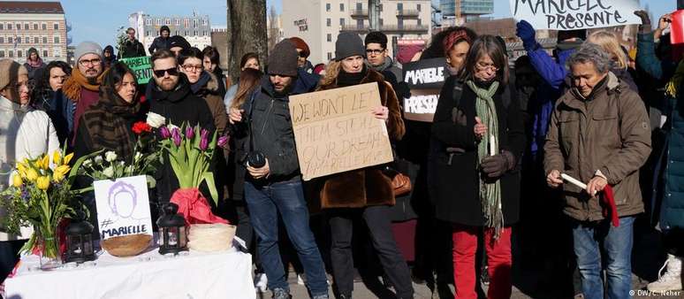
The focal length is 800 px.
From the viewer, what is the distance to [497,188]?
545 cm

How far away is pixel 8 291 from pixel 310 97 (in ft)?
7.55

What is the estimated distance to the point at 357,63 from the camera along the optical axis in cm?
569

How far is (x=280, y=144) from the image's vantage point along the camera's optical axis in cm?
576

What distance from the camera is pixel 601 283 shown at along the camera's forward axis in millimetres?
5289

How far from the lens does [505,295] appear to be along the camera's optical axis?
5.62 meters

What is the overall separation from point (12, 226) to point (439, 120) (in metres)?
2.84

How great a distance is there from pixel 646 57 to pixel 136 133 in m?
4.06

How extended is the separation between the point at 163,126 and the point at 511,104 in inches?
92.4

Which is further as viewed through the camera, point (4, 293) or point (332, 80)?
point (332, 80)

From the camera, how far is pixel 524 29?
6.49 meters

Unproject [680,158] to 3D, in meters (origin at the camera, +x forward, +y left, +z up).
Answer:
(6.12, -2.58, -0.07)

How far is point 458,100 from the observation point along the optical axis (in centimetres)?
556

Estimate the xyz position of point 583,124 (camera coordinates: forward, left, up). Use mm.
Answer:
(5129, -1549, 161)

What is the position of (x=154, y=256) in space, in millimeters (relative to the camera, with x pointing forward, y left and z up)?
(4543, 1066, -609)

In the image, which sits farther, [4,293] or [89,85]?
[89,85]

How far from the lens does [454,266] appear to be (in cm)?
574

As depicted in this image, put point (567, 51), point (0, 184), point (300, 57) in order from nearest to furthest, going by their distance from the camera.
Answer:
point (0, 184)
point (567, 51)
point (300, 57)

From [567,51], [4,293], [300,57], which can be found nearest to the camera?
[4,293]

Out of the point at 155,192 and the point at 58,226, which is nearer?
the point at 58,226

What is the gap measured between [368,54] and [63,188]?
3.17m

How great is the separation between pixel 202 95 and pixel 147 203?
2531mm

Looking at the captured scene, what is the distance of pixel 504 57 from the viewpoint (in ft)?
17.6
